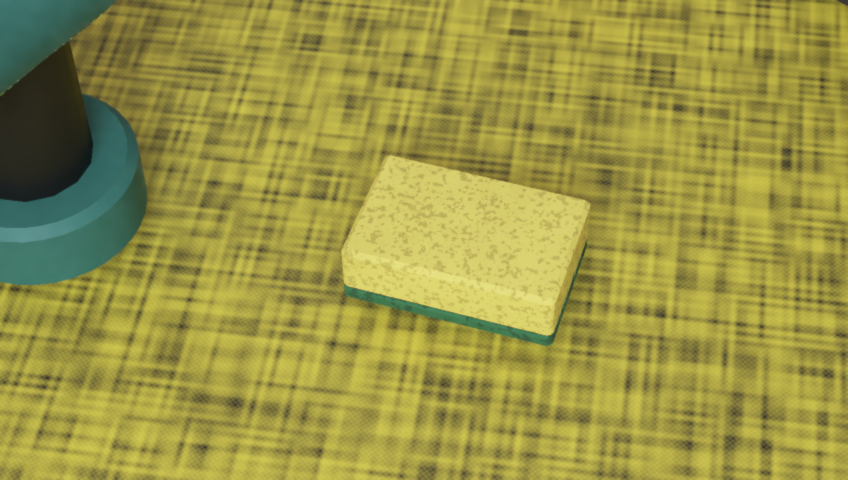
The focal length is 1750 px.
the depth at the spot at pixel (621, 212)? Depth: 739 millimeters.
Checking: how far is the sponge at (466, 249) from my camera right now? 690 millimeters, roughly.
Work out how far the sponge at (466, 249) is from the spot at pixel (567, 235). About 41 millimeters, straight-line.
Where along the depth axis is the spot at pixel (547, 299), counting from the camera? Estimated at 673 millimeters.
Estimate the distance from the camera to the spot at pixel (24, 283). It's about 713 millimeters away.
